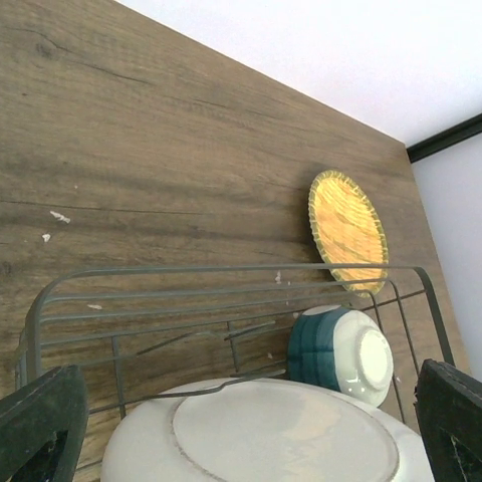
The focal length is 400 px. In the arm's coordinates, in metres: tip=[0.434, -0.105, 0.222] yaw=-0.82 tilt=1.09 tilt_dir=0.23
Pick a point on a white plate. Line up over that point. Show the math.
White plate: pixel (275, 431)
Spot straight below the gripper: (14, 413)
Gap right in the picture ≈ 0.111 m
Gap up in the picture ≈ -0.010 m
Picture right, in the arm's axes = (cos(yaw), sin(yaw)) = (cos(-0.82), sin(-0.82)) = (0.682, -0.731)
Picture up, in the arm's axes = (-sin(yaw), cos(yaw)) = (0.731, 0.682)
Move = gap right * picture right + gap up * picture up = 0.111 * (0.682, -0.731) + (-0.010) * (0.731, 0.682) = (0.068, -0.088) m
Target = tip + move = (0.434, -0.105) + (0.068, -0.088) = (0.502, -0.193) m
Length of the move = sqrt(0.068^2 + (-0.088)^2) = 0.111 m
Lined up before the move (within 0.02 m)? 0.111 >= 0.02, so no
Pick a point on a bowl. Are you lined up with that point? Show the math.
Bowl: pixel (339, 351)
Spot straight below the gripper: (14, 413)
Gap right in the picture ≈ 0.234 m
Gap up in the picture ≈ 0.053 m
Picture right, in the arm's axes = (cos(yaw), sin(yaw)) = (cos(-0.82), sin(-0.82)) = (0.682, -0.731)
Picture up, in the arm's axes = (-sin(yaw), cos(yaw)) = (0.731, 0.682)
Move = gap right * picture right + gap up * picture up = 0.234 * (0.682, -0.731) + 0.053 * (0.731, 0.682) = (0.198, -0.135) m
Target = tip + move = (0.434, -0.105) + (0.198, -0.135) = (0.632, -0.240) m
Length of the move = sqrt(0.198^2 + (-0.135)^2) = 0.240 m
Lined up (within 0.02 m)? 0.240 >= 0.02, so no
